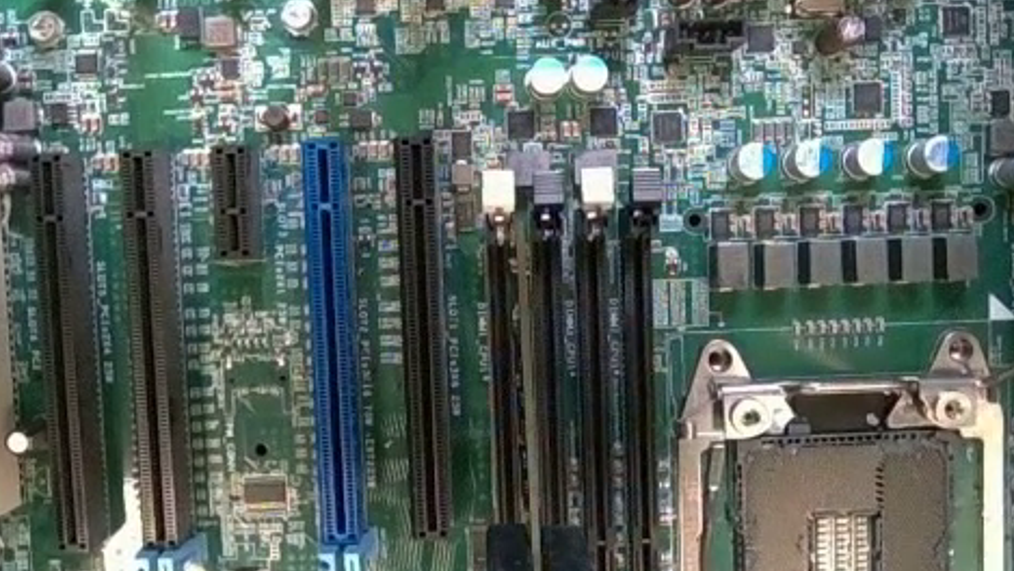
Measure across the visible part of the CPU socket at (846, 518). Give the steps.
Physical size ~ 7.7 cm
Edge pixels: (677, 525), (1003, 513)
Size in the image = sqrt((1003 - 677)**2 + (525 - 513)**2) = 326 px
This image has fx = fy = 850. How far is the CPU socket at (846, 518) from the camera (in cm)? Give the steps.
Depth = focal length * physical size / size in the image = 850 * 7.7 / 326 = 20.1 cm
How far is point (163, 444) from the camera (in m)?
0.194
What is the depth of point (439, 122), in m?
0.196
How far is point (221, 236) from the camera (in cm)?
19.2
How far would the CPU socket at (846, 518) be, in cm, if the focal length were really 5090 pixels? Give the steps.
Depth = focal length * physical size / size in the image = 5090 * 7.7 / 326 = 120.2 cm
